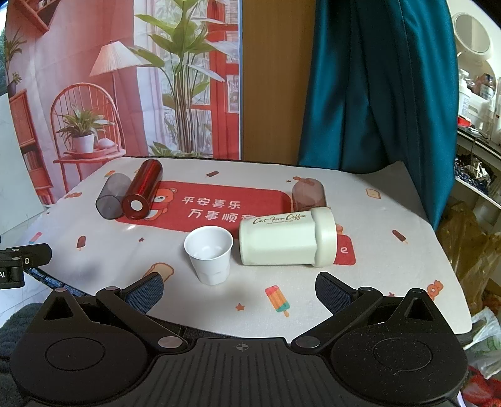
Prompt: Which 3D move takes the brown translucent cup near (x=308, y=194) to the cream coffee tumbler near (x=286, y=238), stated as camera left/right, up/down and forward/back distances?
Response: 66 millimeters to the left, then 72 millimeters down, then 118 millimeters back

Prompt: Is a finger opening of 200 millimeters too small for the cream coffee tumbler?
Response: nope

